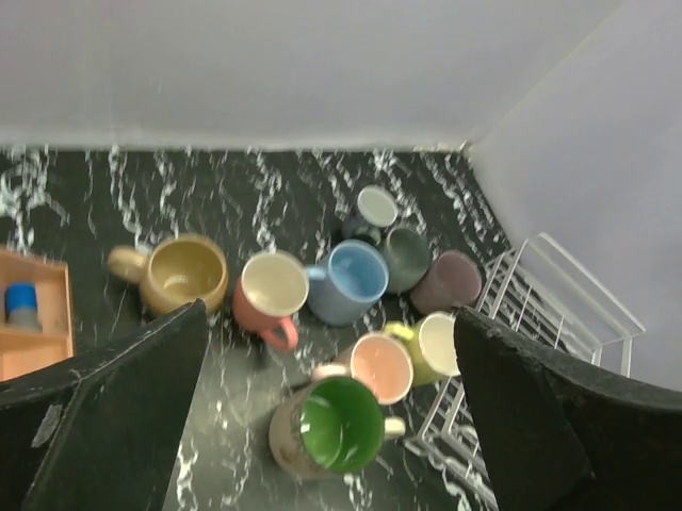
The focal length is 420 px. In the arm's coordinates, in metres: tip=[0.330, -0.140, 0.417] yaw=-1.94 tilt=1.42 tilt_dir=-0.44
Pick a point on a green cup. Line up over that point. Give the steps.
Green cup: at (336, 426)
Where the gripper would land: (175, 440)
Gap right in the picture ≈ 0.192 m
Gap up in the picture ≈ 0.027 m
Picture right, in the arm's axes = (cos(yaw), sin(yaw)) = (cos(-1.94), sin(-1.94)) = (-0.361, -0.933)
Picture up, in the arm's axes = (-sin(yaw), cos(yaw)) = (0.933, -0.361)
Move = gap right · picture right + gap up · picture up = 0.192 · (-0.361, -0.933) + 0.027 · (0.933, -0.361) = (-0.044, -0.189) m
New position = tip + move = (0.330, -0.140) + (-0.044, -0.189) = (0.286, -0.329) m
Length of the move = √((-0.044)² + (-0.189)²) = 0.194 m
Lined up before moving (within 0.02 m)? 0.194 ≥ 0.02, so no
